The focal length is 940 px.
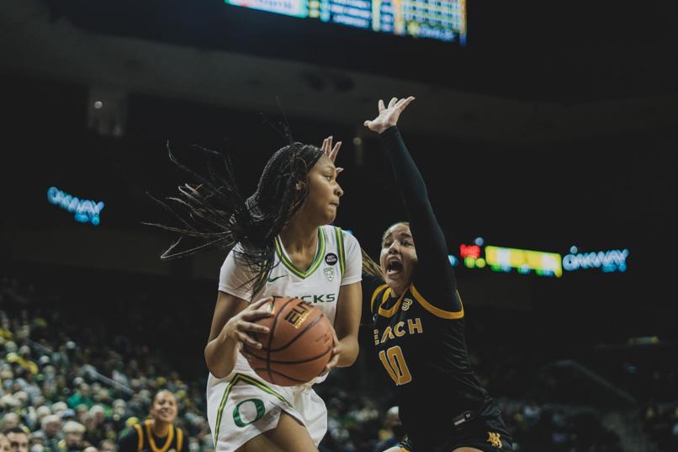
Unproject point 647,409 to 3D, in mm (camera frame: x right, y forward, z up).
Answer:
(6626, 20187, -3944)

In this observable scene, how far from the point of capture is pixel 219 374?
368 cm

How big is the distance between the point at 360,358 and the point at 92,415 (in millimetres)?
13796

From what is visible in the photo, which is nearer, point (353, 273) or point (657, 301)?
point (353, 273)

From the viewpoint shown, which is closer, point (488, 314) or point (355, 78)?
point (355, 78)

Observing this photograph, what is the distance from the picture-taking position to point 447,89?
762 inches

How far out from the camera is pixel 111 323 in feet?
69.2

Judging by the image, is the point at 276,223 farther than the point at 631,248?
No

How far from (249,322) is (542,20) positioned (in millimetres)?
16953

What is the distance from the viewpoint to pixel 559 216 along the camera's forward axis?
24023 millimetres

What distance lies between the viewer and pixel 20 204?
20.5 metres

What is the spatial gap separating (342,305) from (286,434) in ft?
2.26

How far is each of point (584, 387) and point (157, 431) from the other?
1688cm

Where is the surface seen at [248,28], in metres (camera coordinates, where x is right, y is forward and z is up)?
(-1.60, 16.55, 3.49)

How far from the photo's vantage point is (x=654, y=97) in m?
20.7

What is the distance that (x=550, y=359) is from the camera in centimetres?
2444

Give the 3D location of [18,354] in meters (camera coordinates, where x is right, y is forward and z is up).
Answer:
(-4.86, 14.08, -1.95)

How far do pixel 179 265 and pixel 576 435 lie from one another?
1039 cm

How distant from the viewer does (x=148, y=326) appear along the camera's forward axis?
21501mm

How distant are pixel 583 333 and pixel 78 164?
13631mm

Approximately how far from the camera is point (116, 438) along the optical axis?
38.1 ft

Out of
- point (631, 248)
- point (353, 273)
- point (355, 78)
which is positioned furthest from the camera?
point (631, 248)

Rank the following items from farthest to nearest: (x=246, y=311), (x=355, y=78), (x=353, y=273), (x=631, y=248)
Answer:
1. (x=631, y=248)
2. (x=355, y=78)
3. (x=353, y=273)
4. (x=246, y=311)
